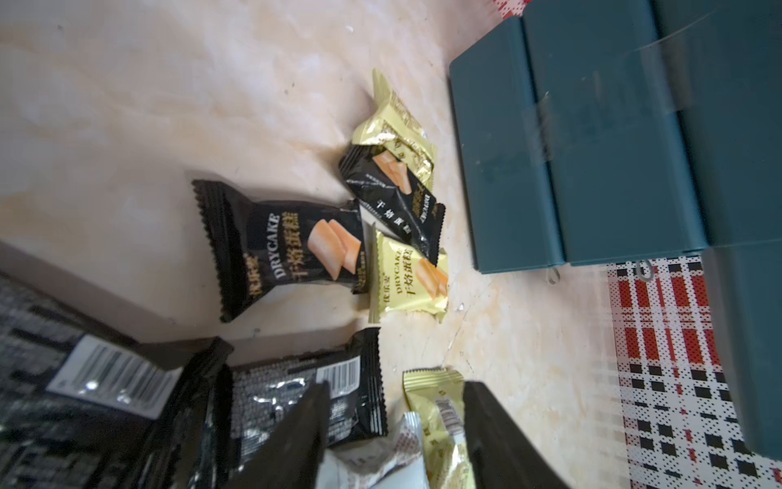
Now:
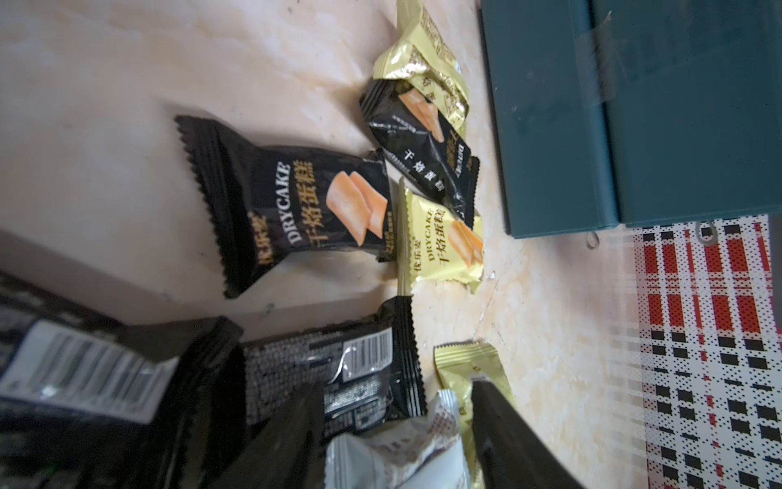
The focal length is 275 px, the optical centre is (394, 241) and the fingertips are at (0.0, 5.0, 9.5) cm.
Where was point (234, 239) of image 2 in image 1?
[231, 275]
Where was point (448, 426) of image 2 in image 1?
[411, 445]
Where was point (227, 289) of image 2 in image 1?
[223, 315]
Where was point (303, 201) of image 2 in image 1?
[288, 244]
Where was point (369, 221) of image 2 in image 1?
[343, 259]
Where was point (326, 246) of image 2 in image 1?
[306, 280]
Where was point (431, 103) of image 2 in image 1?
[401, 161]
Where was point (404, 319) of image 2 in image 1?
[372, 349]
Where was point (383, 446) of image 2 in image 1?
[349, 460]
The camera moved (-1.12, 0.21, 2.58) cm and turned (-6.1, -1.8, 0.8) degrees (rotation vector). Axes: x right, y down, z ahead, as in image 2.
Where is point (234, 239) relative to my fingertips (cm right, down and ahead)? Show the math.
In image 1: (231, 275)
Lens distortion: small
Corrected for the turn = (231, 275) rotated by (6.1, 1.8, -0.8) degrees = (244, 247)
Parallax in x = 244 - 234 = 10 px
Pixels from centre = 244 - 394 = -150 px
Depth = (focal length * move right - pixels from centre * move ahead) / parallax = (275 * (-1.12) - (-150) * 2.58) / 10 = (-308 - (-387)) / 10 = 79 / 10 = 7.9 cm
Right of the camera = (x - centre x) * depth / focal length = (234 - 394) * 7.9 / 275 = -4.6 cm
Down from the camera = (y - centre y) * depth / focal length = (239 - 241) * 7.9 / 275 = -0.1 cm
From the fingertips = (right, down, depth) - fingertips = (-4.6, -0.1, 7.9) - (0.0, 5.0, 9.5) = (-4.6, -5.1, -1.6) cm
Between the fingers? no
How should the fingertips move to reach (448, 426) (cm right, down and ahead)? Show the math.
In image 1: (411, 445)
Lens distortion: small
Corrected for the turn = (411, 445) rotated by (6.1, 1.8, -0.8) degrees = (421, 403)
Parallax in x = 421 - 448 = -27 px
Pixels from centre = 421 - 394 = 27 px
Depth = (focal length * move right - pixels from centre * move ahead) / parallax = (275 * (-1.12) - 27 * 2.58) / (-27) = (-308 - 69.66) / (-27) = -377.66 / (-27) = 14.0 cm
Right of the camera ~ 2.7 cm
Down from the camera ~ 8.8 cm
From the fingertips = (right, down, depth) - fingertips = (2.7, 8.8, 14.0) - (0.0, 5.0, 9.5) = (2.7, 3.8, 4.5) cm
Between the fingers? no
